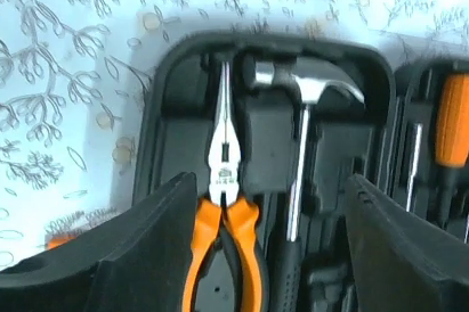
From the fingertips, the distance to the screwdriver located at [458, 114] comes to 19.6 cm.
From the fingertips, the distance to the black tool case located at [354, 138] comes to 12.1 cm.
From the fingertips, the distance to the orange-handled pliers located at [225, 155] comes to 8.2 cm.
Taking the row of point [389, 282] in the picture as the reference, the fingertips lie above it.
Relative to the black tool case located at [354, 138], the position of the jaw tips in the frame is lower.
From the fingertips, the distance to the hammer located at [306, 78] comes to 10.2 cm.
